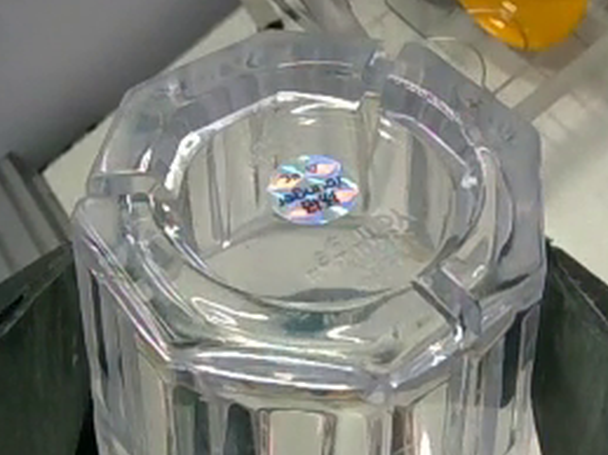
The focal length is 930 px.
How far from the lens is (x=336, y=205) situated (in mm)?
128

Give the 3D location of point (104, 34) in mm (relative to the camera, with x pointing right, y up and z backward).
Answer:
(-180, 176, -832)

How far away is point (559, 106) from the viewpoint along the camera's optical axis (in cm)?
69.0

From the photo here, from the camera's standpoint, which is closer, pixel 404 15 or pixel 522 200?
pixel 522 200

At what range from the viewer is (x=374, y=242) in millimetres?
122

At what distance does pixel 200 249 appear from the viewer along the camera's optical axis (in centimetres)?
12.2

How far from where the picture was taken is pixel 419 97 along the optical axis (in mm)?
133

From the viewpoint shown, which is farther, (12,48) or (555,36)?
(12,48)

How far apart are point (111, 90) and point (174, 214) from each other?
785 millimetres

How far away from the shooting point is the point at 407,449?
115 mm

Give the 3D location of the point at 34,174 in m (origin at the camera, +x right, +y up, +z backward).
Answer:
(-0.246, 0.049, -0.852)

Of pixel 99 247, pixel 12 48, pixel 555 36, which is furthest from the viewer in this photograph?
pixel 12 48

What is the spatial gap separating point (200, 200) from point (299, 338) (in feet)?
0.090

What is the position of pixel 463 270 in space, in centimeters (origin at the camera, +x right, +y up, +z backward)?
(2.0, -0.5, -11.7)

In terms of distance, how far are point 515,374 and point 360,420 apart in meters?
0.024

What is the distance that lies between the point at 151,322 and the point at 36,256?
0.724 meters

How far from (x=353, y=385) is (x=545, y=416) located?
3.8 cm

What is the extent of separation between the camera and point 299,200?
0.128 m

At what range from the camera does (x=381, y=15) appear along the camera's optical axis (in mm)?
746

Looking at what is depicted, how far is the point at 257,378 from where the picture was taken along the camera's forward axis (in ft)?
0.358

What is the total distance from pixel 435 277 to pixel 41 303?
52 millimetres

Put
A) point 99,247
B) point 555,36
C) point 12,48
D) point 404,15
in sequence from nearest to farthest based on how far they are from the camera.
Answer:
point 99,247 < point 555,36 < point 404,15 < point 12,48
